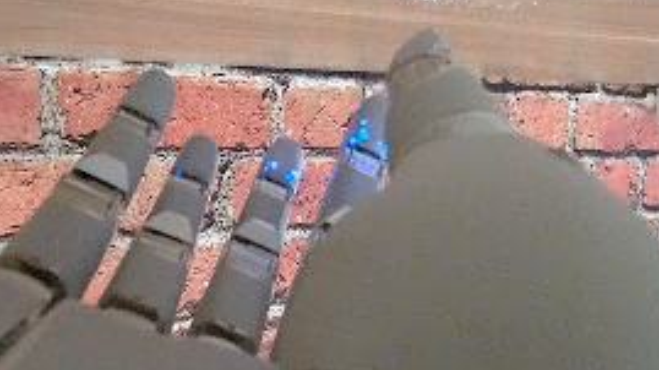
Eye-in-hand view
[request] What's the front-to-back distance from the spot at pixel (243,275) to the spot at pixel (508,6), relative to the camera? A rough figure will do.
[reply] Approx. 0.23 meters.
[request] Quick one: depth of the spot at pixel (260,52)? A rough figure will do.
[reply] Approx. 0.45 meters.
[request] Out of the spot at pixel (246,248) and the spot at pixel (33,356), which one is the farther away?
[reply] The spot at pixel (246,248).
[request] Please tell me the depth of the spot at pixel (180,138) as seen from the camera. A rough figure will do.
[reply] Approx. 0.47 meters.
